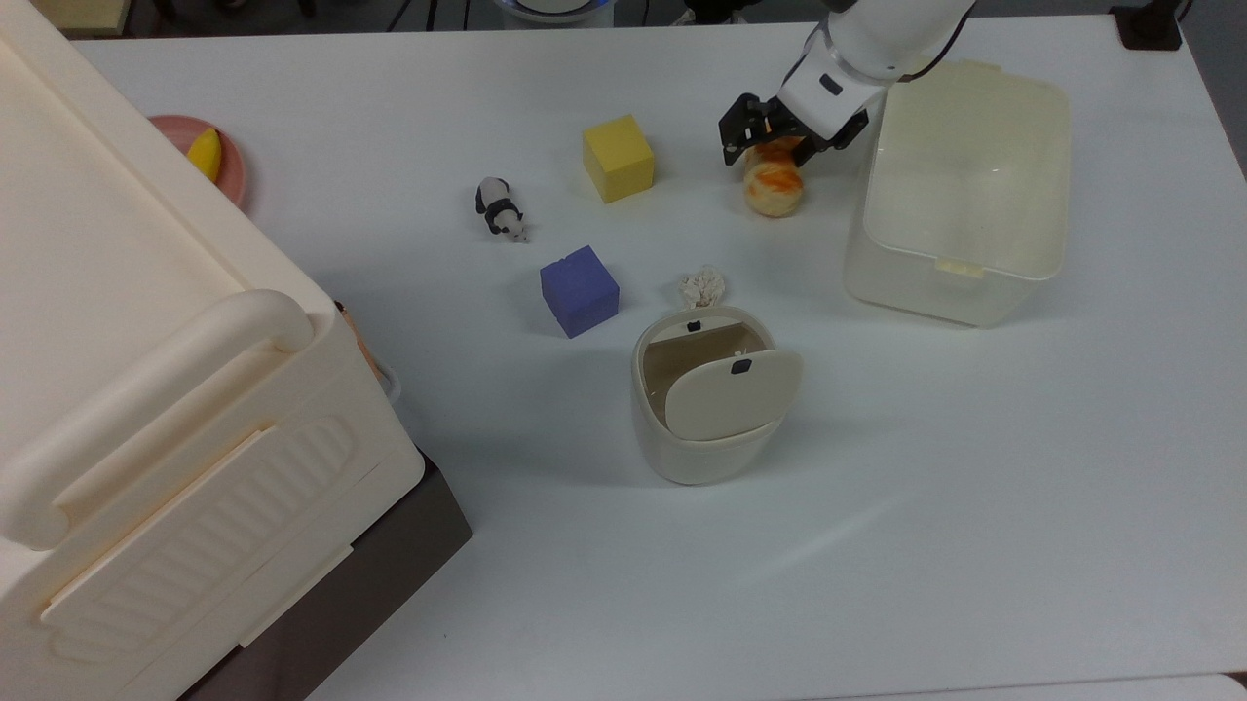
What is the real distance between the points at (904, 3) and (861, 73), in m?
0.082
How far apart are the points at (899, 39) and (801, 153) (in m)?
0.262
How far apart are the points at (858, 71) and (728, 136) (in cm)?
16.7
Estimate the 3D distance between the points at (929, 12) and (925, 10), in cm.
0.4
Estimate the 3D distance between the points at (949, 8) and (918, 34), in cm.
3.2
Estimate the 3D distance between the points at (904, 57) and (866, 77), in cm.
3.5
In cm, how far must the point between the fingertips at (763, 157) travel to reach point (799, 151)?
4.2
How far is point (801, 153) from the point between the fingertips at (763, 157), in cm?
4.3
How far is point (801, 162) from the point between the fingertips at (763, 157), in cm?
4.3
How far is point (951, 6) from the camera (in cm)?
67.9
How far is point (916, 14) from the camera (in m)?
0.687
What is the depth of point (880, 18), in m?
0.707
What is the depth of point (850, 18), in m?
0.735
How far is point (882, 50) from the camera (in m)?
0.734
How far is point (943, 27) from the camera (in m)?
0.707
